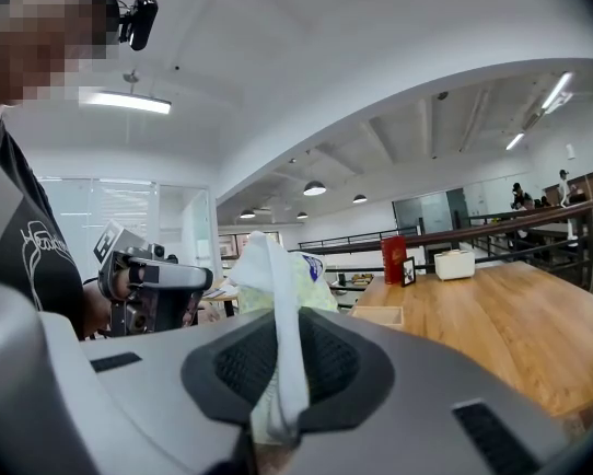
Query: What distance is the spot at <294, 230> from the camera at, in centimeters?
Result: Approx. 699.5 cm
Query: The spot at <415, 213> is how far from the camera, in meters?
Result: Approx. 5.449 m
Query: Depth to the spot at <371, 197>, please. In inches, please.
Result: Approx. 235.2 in
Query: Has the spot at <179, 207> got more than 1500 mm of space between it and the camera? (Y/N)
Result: Y
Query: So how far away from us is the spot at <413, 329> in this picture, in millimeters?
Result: Approx. 450 mm
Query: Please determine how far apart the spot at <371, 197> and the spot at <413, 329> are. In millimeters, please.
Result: Approx. 6340 mm
